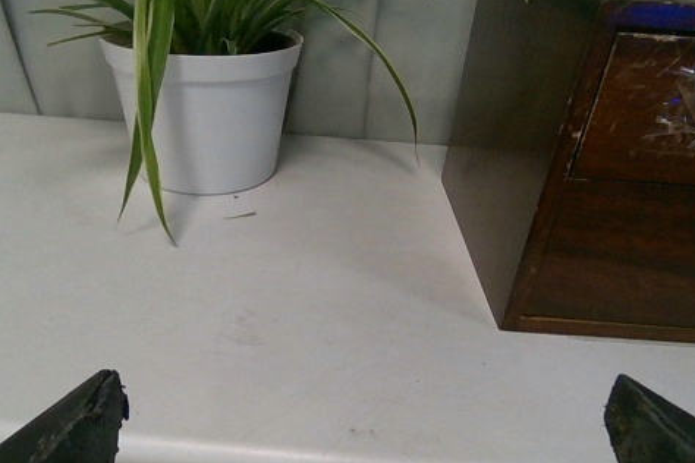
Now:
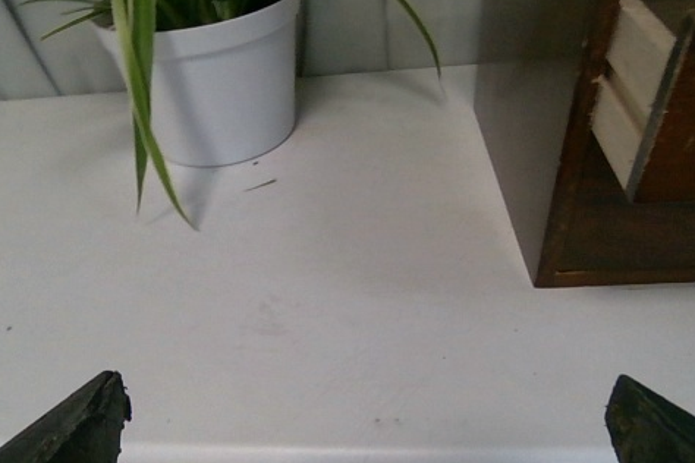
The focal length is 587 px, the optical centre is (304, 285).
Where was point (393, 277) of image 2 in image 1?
[368, 308]
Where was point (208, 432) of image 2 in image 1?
[180, 427]
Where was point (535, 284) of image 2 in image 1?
[501, 327]
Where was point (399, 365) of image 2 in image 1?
[374, 383]
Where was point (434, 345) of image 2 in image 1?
[407, 369]
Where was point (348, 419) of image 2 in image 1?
[323, 427]
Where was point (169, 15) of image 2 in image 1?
[176, 47]
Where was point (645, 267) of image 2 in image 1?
[600, 320]
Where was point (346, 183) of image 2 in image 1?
[323, 225]
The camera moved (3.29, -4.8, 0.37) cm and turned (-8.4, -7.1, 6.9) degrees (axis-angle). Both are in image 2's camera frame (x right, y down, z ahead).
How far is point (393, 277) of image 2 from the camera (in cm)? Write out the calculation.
Match in image 1: (368, 308)
Lens distortion: small
Corrected for the turn = (368, 308) rotated by (8.4, 7.1, -6.9) degrees = (441, 209)
Parallax in y = 209 - 277 = -68 px
Pixels from centre = 209 - 285 = -76 px
Depth = (focal length * move down - pixels from centre * move ahead) / parallax = (587 * (-4.8) - (-76) * 0.37) / (-68) = (-2817.6 - (-28.12)) / (-68) = -2789.48 / (-68) = 41.0 cm
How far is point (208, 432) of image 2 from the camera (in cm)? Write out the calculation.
Match in image 1: (180, 427)
Lens distortion: small
Corrected for the turn = (180, 427) rotated by (8.4, 7.1, -6.9) degrees = (269, 346)
Parallax in y = 346 - 432 = -86 px
Pixels from centre = 346 - 285 = 61 px
Depth = (focal length * move down - pixels from centre * move ahead) / parallax = (587 * (-4.8) - 61 * 0.37) / (-86) = (-2817.6 - 22.57) / (-86) = -2840.17 / (-86) = 33.0 cm
